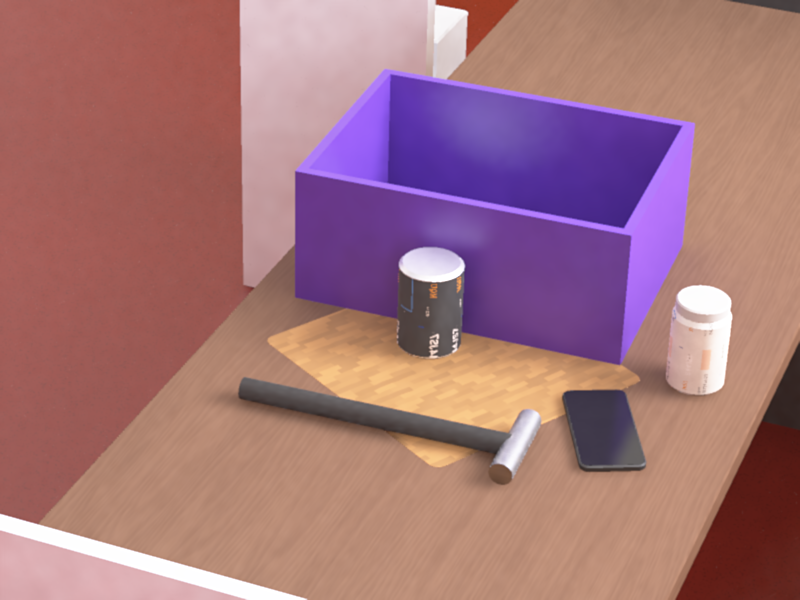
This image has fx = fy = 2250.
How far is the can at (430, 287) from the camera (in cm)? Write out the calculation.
Real size ≈ 12.6 cm
Edge pixels: (428, 358), (432, 247)
Apparent size = sqrt((432 - 428)^2 + (358 - 247)^2) = 111 px
Distance = focal length * real size / apparent size = 2250 * 12.6 / 111 = 255.4 cm
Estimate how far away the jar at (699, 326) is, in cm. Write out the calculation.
Real size ≈ 12.3 cm
Edge pixels: (693, 395), (704, 286)
Apparent size = sqrt((704 - 693)^2 + (395 - 286)^2) = 110 px
Distance = focal length * real size / apparent size = 2250 * 12.3 / 110 = 251.6 cm
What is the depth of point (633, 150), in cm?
275.3
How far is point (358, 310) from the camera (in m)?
2.652
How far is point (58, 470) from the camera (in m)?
3.640
